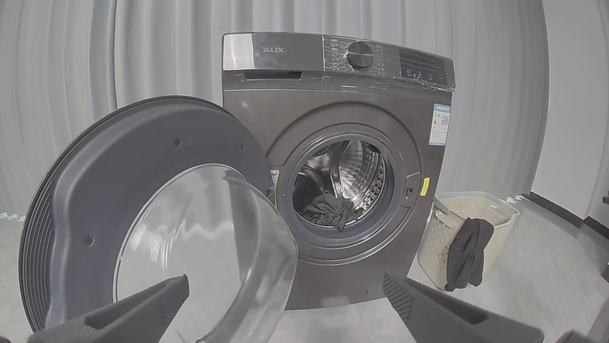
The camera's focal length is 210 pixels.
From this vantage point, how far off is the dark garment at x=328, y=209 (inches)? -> Looks like 25.7 in.
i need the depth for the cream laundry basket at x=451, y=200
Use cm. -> That's 79.2 cm.
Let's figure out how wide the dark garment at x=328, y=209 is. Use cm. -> Probably around 13.8 cm.
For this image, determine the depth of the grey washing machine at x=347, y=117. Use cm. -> 46.4 cm.
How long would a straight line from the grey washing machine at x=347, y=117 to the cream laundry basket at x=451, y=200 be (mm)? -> Around 761 mm, point to point.
